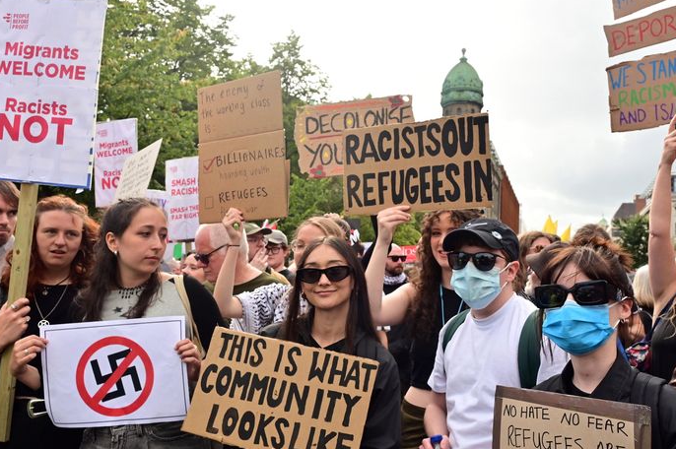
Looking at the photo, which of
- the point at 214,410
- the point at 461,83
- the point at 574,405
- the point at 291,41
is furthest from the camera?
the point at 461,83

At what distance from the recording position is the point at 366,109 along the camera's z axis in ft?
24.6

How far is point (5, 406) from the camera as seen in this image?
144 inches

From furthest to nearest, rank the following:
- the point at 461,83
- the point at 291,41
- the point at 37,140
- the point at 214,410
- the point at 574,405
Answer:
the point at 461,83 > the point at 291,41 > the point at 37,140 > the point at 214,410 > the point at 574,405

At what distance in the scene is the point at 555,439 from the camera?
7.69ft

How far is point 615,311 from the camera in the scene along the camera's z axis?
260 cm

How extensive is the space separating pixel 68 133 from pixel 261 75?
5.95ft

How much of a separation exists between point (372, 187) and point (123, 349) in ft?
6.02

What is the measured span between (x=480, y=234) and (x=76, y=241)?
204 centimetres

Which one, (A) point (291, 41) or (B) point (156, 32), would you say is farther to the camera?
(A) point (291, 41)

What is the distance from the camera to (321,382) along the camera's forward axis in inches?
125

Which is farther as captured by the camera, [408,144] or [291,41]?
[291,41]

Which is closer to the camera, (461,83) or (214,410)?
(214,410)

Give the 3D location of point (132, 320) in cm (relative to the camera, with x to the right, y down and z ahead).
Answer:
(-90, 42, 340)

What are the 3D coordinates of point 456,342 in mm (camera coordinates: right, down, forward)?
(536, 531, 3445)

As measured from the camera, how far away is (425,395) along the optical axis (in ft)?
12.9

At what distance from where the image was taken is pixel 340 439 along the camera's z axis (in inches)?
121

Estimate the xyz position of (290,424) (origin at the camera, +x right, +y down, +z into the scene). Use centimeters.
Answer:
(-20, 83, 317)

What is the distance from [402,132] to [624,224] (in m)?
60.3

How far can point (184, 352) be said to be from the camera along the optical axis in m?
3.40

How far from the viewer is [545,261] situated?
3064 mm

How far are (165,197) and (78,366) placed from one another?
5.42 meters

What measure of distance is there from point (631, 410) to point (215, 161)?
3852mm
